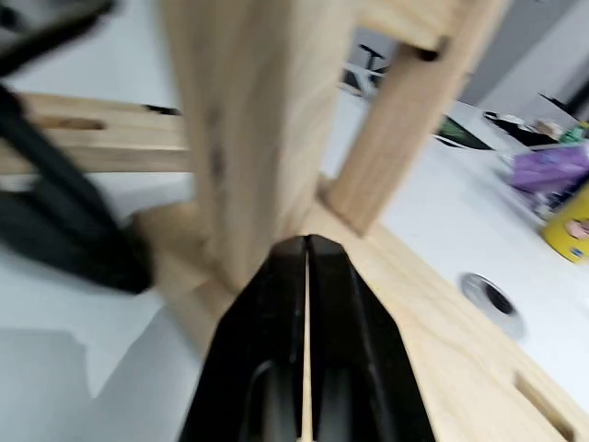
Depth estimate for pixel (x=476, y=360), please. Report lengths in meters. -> 0.161 m
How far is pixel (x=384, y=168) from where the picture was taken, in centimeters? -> 17.9 cm
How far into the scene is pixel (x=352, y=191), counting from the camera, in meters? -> 0.192 m
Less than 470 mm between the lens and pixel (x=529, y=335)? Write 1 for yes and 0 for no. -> 1
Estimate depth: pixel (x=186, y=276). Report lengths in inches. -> 5.0 in
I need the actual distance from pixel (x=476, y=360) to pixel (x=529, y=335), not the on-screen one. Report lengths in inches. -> 4.5 in
